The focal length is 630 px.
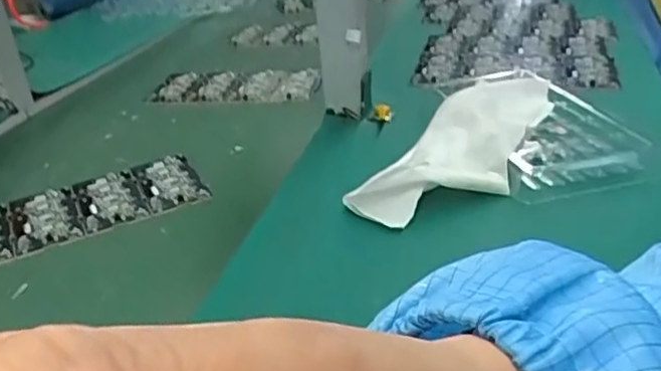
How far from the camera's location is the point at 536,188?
514 mm

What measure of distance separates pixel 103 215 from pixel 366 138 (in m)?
0.261

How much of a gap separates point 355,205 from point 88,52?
0.856 meters

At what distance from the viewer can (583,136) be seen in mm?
575

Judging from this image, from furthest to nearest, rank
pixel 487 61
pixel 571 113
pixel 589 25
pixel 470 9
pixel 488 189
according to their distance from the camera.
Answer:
pixel 470 9 > pixel 589 25 > pixel 487 61 > pixel 571 113 > pixel 488 189

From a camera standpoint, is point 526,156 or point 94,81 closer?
point 526,156

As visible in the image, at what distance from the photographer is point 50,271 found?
1.560 feet

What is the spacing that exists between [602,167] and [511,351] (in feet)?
1.429

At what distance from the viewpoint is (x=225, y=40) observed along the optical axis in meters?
1.041

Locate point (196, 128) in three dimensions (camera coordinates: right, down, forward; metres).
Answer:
(-0.153, -0.065, 0.713)

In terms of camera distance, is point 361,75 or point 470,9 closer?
point 361,75

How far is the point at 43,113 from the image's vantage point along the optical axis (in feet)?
2.694

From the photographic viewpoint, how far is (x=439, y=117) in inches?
22.66

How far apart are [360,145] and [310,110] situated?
0.135 m

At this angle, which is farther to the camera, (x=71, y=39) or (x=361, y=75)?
(x=71, y=39)

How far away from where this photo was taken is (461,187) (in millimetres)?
505

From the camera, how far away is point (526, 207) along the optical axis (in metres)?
0.501

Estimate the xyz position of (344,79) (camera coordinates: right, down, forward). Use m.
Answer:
(0.013, -0.106, 0.633)

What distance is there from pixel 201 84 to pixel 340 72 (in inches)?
11.36

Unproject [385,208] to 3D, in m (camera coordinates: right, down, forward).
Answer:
(0.042, 0.017, 0.485)

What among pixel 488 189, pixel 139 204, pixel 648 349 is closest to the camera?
pixel 648 349

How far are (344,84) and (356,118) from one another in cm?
3.8

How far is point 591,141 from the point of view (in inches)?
22.37
